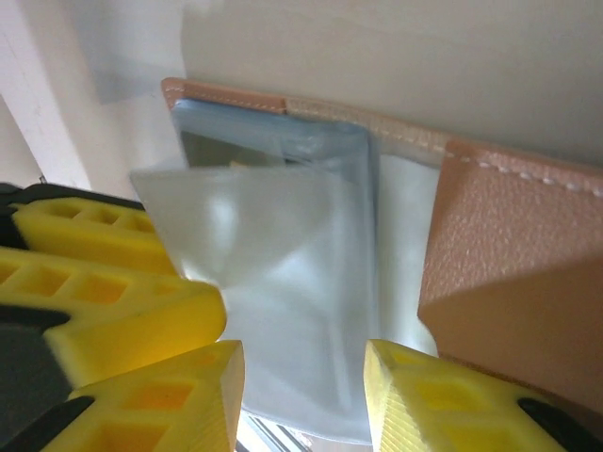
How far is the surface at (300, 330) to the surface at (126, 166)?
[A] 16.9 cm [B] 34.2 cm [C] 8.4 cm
[A] 16.9 cm
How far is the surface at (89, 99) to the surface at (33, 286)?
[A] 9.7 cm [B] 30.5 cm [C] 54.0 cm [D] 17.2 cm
[D] 17.2 cm
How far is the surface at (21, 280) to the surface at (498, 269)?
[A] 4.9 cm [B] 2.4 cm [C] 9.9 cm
[C] 9.9 cm
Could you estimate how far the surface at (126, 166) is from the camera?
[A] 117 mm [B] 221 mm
[B] 221 mm
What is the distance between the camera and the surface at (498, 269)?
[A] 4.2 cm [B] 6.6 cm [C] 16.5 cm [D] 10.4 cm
[B] 6.6 cm
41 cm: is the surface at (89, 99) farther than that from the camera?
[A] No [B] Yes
[A] No
